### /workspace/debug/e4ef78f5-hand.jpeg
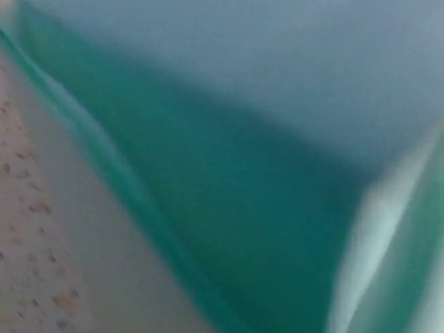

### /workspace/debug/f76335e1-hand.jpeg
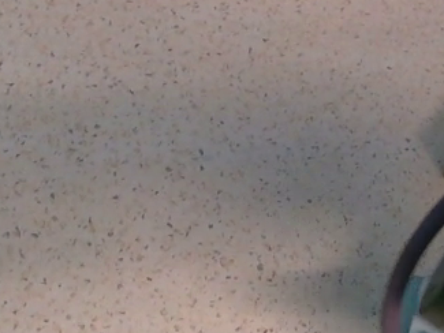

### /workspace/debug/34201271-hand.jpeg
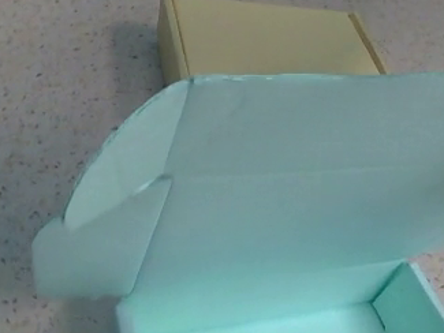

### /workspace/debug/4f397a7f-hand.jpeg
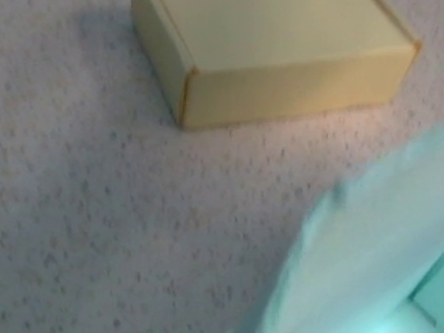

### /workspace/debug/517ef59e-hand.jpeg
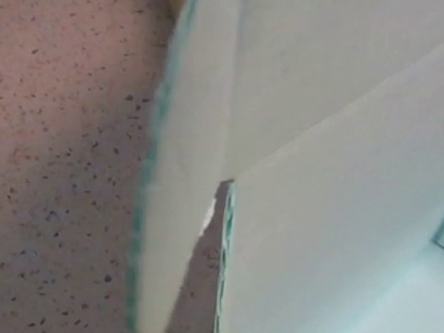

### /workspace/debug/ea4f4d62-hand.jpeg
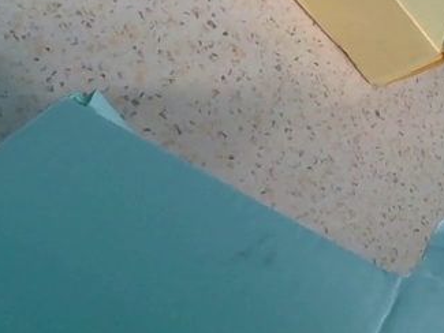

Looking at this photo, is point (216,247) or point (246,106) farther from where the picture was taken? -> point (246,106)
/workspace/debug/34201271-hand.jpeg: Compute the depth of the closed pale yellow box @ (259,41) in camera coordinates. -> 37.3 cm
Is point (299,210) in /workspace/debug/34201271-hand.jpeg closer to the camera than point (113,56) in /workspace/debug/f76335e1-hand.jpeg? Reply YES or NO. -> YES
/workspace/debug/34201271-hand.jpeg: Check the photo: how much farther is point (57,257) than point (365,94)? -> 4.1 cm
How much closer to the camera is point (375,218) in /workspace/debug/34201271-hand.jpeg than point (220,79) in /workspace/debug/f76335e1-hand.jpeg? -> 18.6 cm
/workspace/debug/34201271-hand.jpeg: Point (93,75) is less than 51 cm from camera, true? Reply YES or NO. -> YES
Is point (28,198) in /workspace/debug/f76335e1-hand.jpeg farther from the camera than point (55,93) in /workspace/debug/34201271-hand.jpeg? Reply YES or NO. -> NO
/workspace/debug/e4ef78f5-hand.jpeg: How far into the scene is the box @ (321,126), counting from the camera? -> 15.7 cm
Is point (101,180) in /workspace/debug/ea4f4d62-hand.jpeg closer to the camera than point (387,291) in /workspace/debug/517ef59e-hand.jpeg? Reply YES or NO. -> YES
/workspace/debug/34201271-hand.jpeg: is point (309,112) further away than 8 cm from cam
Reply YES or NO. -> YES
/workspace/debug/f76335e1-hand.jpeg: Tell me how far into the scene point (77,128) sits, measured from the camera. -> 33.1 cm
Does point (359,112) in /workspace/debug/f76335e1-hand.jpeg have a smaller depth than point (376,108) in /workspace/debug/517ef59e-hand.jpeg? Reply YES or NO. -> NO
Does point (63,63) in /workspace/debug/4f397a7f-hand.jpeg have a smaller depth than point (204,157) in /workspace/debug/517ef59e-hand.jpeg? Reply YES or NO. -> NO
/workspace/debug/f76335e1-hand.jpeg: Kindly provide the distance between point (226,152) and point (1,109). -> 14.3 cm
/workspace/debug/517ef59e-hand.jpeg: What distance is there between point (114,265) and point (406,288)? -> 12.9 cm
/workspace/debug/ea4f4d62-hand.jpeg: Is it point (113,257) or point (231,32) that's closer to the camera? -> point (113,257)
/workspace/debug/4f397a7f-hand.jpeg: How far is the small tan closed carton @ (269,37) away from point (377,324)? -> 16.6 cm
